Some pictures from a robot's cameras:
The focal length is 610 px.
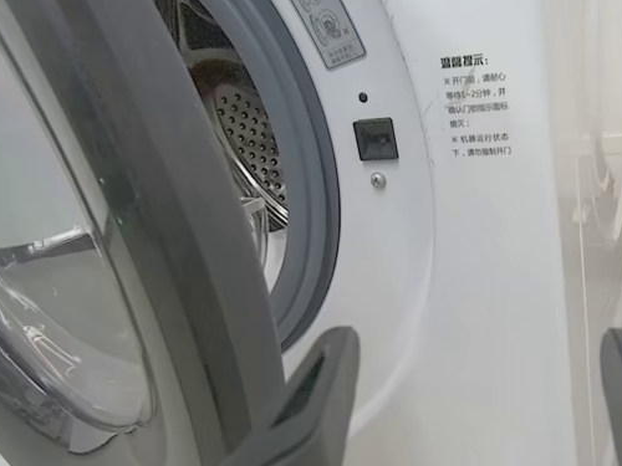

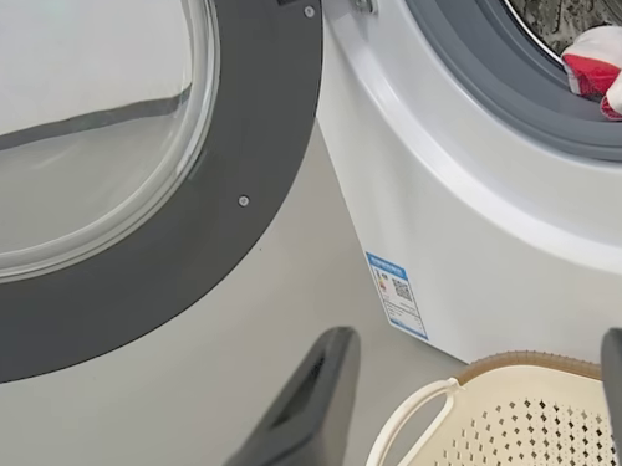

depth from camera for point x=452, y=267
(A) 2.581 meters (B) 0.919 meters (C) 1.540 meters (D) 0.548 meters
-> (D)
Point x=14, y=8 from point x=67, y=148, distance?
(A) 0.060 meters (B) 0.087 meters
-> (B)
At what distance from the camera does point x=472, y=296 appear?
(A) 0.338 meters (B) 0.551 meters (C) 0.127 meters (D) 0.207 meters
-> (B)
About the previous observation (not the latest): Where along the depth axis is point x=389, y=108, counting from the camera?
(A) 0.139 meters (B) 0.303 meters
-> (B)
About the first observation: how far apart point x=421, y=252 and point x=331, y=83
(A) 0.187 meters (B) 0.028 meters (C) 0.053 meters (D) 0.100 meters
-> (D)
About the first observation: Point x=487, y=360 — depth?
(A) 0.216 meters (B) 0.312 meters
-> (B)
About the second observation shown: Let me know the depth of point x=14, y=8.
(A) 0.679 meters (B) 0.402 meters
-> (B)
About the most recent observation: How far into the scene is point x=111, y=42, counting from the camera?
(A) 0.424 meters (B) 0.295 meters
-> (A)
